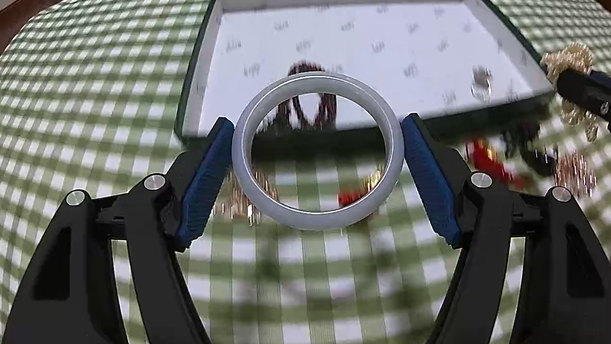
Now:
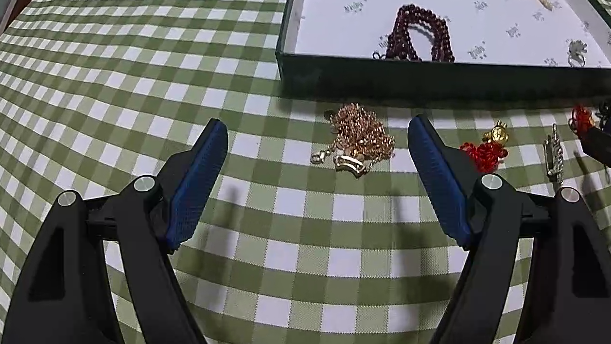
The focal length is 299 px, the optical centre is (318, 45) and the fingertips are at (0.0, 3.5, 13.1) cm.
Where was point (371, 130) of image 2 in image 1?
[259, 184]
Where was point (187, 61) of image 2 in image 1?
[118, 135]
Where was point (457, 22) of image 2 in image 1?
[350, 71]
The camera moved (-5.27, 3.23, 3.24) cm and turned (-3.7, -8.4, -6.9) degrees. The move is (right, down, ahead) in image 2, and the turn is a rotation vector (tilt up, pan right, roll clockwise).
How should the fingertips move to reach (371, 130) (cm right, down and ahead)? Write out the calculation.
Same point in image 1: (259, 184)
Lens distortion: too large to triangulate
Depth ≈ 16.1 cm
Right of the camera ≈ 3.0 cm
Down from the camera ≈ 4.7 cm
Offset = (right, down, depth) − fingertips = (3.0, 4.7, 16.1) − (0.0, 3.5, 13.1) = (3.0, 1.2, 3.0) cm
Between the fingers? no
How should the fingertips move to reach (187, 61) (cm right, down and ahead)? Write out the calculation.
Same point in image 1: (118, 135)
Lens distortion: too large to triangulate
Depth ≈ 20.6 cm
Right of the camera ≈ -9.7 cm
Down from the camera ≈ 1.2 cm
Offset = (right, down, depth) − fingertips = (-9.7, 1.2, 20.6) − (0.0, 3.5, 13.1) = (-9.7, -2.3, 7.5) cm
Between the fingers? no
